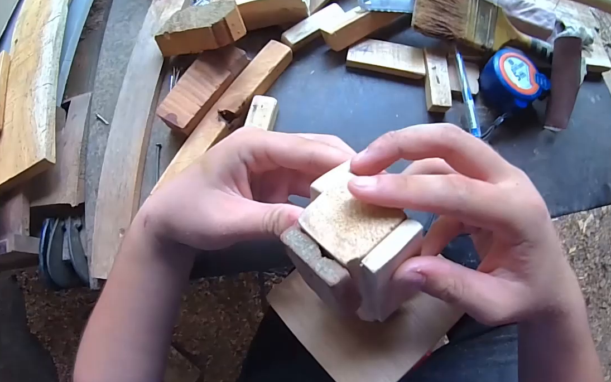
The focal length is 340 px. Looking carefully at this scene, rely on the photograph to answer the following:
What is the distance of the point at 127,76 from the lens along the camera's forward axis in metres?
0.32

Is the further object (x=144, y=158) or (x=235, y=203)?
(x=144, y=158)

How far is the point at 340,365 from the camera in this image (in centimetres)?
20.9

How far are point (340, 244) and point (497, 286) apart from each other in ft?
0.28

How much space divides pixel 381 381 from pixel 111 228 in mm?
269

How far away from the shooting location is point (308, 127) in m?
0.31

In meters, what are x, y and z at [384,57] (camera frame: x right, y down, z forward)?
(0.074, -0.131, 0.312)

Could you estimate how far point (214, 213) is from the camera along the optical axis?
0.19 meters

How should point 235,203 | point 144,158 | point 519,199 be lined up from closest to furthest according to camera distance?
point 519,199 < point 235,203 < point 144,158

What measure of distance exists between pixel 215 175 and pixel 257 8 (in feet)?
0.62

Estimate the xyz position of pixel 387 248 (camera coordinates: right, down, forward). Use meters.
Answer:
(0.034, 0.024, 0.141)

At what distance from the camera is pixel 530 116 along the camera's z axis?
0.997ft

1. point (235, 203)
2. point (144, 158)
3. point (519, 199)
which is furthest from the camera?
point (144, 158)

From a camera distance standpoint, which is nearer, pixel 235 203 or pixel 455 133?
pixel 455 133

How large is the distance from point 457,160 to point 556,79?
230 mm

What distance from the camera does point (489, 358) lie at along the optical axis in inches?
18.46

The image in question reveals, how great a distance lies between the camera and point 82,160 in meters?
0.31

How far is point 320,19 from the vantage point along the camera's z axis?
30.9 centimetres

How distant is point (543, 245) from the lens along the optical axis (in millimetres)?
142

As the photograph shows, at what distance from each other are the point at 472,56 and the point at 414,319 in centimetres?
26.3

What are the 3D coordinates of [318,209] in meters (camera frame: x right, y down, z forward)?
(0.006, 0.009, 0.160)

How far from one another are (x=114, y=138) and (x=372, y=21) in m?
0.28
